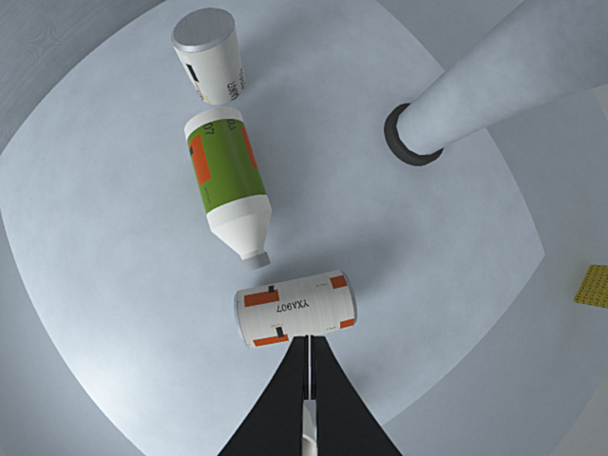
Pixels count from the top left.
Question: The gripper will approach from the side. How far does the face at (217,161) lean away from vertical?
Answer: 85°

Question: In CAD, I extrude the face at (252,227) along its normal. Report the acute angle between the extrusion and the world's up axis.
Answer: 39°

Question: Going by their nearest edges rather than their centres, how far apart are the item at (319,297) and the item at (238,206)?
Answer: 0.7 in

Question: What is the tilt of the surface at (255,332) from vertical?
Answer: 78°

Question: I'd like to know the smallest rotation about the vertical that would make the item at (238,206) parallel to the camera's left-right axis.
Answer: 71°

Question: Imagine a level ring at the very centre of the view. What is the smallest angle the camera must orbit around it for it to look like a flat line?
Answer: 84°

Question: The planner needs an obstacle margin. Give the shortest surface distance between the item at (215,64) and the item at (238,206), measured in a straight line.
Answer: 1.5 in

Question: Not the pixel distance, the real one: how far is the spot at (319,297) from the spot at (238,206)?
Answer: 4.6 in

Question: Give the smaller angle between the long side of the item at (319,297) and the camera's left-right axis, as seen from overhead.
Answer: 11°

